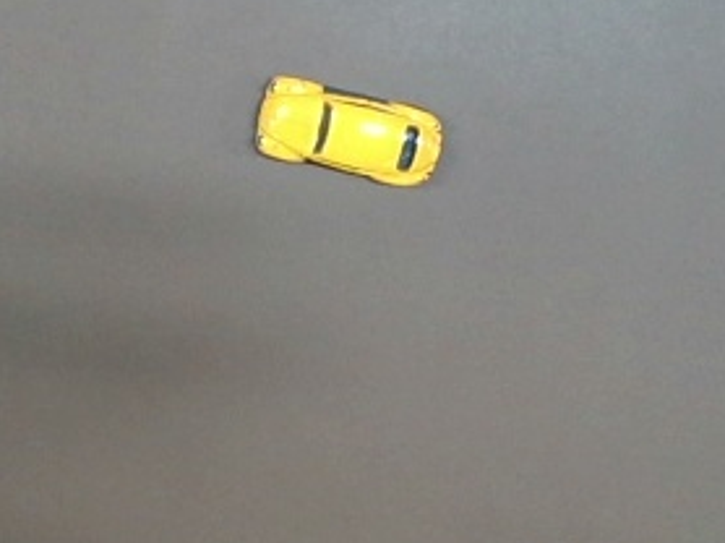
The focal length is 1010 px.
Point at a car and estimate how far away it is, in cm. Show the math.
Location: (387, 142)
Edges: (258, 112), (439, 152)
Apparent span = sqrt((439 - 258)^2 + (152 - 112)^2) = 185 px
True span ≈ 10.7 cm
Depth = focal length * true span / apparent span = 1010 * 10.7 / 185 = 58.4 cm
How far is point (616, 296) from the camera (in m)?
0.610
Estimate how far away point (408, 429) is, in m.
0.625
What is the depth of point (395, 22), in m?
0.593
